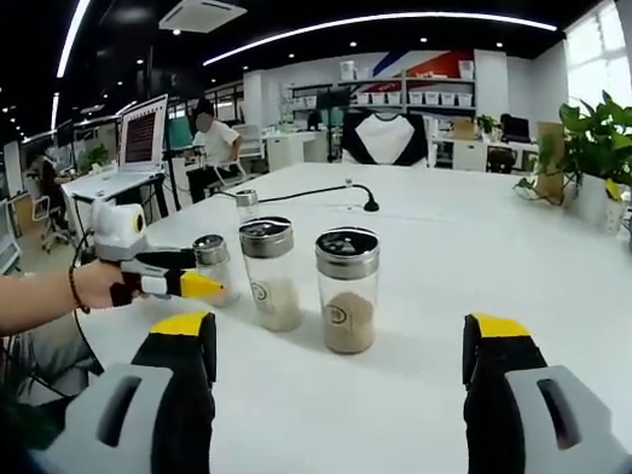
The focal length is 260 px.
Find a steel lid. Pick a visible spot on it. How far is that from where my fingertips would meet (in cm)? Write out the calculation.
Where the fingertips would meet: pixel (360, 307), depth ≈ 12.8 cm
Steel lid: pixel (346, 250), depth ≈ 19.5 cm
Forward = object depth − fingertip depth = 19.5 − 12.8 = 6.7 cm
Right of the fingertips ≈ -0.6 cm
Down from the fingertips ≈ -1.8 cm
Distance = √(forward² + right² + down²) = √(6.7² + (-0.6)² + (-1.8)²) = 7.0 cm
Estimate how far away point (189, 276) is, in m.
0.248
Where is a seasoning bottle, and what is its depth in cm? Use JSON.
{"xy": [265, 236], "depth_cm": 22.4}
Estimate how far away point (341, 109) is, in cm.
407.6
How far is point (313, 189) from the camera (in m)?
0.812
